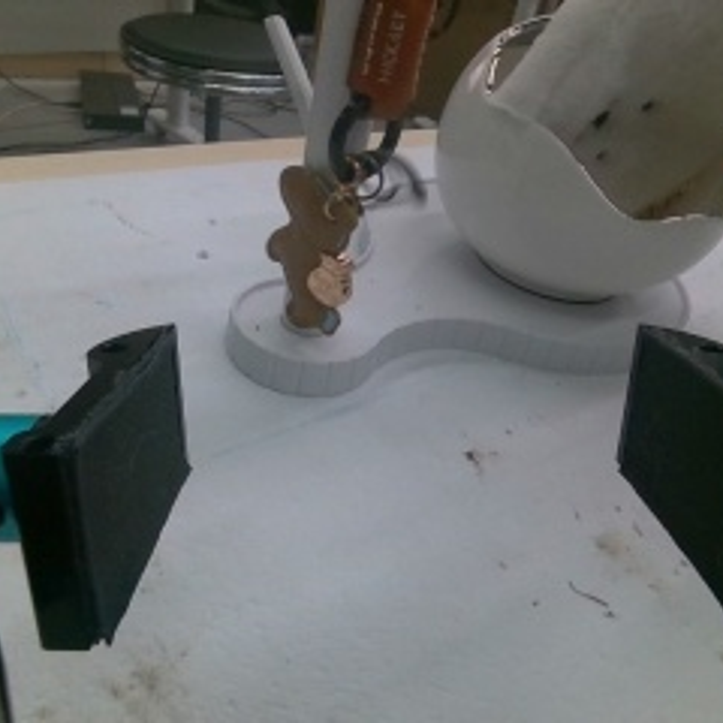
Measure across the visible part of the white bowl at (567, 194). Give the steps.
Actual span ≈ 12.3 cm
Edge pixels: (449, 101), (700, 256)
Span in pixels = √((700 − 449)² + (256 − 101)²) = 295 px
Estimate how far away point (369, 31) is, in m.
0.184
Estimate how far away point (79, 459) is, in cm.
7.0
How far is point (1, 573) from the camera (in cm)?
16.5
